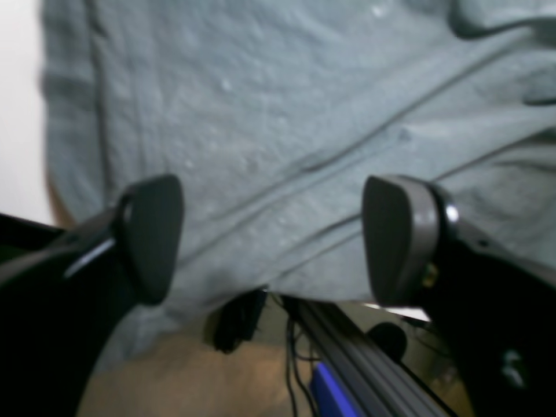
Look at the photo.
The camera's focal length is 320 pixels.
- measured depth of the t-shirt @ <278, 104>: 224 millimeters.
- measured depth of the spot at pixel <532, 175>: 292 millimeters.
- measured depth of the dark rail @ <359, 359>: 432 millimeters.
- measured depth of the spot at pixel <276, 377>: 1166 millimeters.
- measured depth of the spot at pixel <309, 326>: 555 millimeters.
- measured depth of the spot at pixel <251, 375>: 1137 millimeters.
